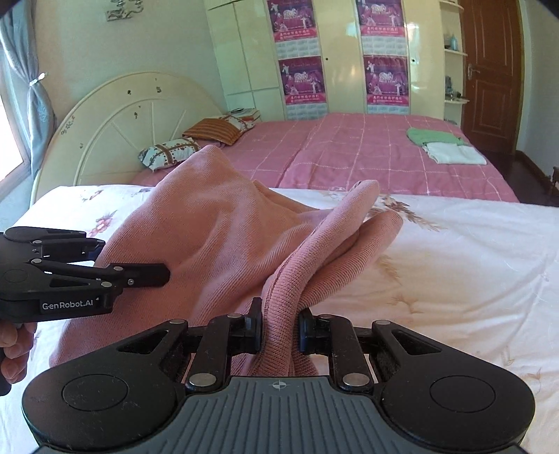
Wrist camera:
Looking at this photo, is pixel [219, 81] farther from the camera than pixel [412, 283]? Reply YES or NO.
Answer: YES.
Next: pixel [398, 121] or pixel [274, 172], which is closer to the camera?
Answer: Pixel [274, 172].
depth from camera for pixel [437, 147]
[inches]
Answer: About 39.8 inches.
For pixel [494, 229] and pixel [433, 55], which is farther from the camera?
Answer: Pixel [433, 55].
